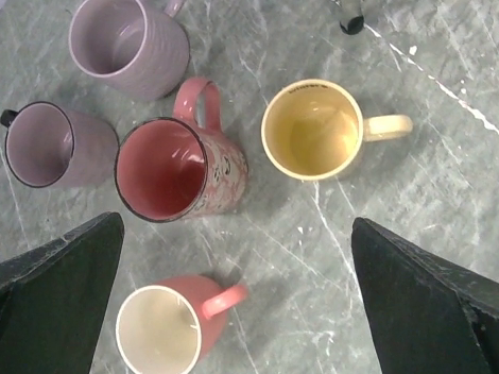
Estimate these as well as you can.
### If this photo were mirrored left-to-right, would the pale yellow glossy ceramic mug at 316,130 then appear to the left of the red-pink mug at 170,321?
yes

### If this photo were mirrored horizontally, which would appear on the right, the red-pink mug at 170,321 or the pale yellow glossy ceramic mug at 316,130?
the red-pink mug

### Scanning sideways across the image, starting from which edge, right or left, would the mauve mug at 130,45 turn up later?
right

### In a NumPy image array indexed as img[row, col] with row 0 at the top, is the row index of the mauve mug at 130,45 smaller than that of the red-pink mug at 170,321?
yes

